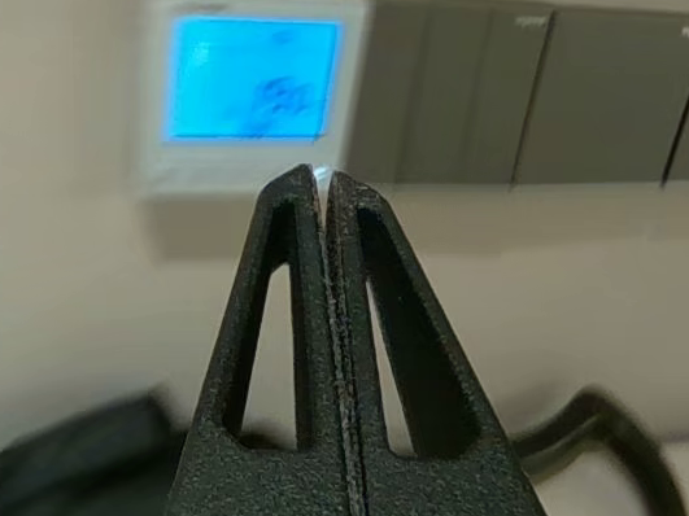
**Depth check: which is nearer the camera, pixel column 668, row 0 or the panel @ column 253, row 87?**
The panel @ column 253, row 87

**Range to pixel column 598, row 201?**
44.2cm

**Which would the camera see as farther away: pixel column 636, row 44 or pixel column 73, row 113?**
Pixel column 636, row 44

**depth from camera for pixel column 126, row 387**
40.9cm

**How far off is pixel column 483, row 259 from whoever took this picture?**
43.9cm

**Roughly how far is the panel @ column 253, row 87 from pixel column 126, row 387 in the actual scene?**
16.8cm

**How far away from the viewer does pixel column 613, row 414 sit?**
48.5cm

